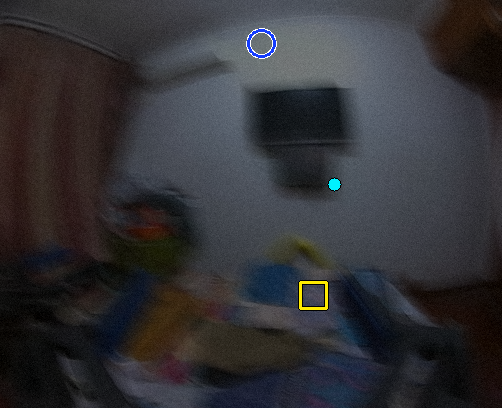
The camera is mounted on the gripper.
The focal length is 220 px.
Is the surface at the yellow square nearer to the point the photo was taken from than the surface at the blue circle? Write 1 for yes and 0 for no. 1
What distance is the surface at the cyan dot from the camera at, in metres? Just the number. 1.52
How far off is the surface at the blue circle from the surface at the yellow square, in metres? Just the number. 1.96
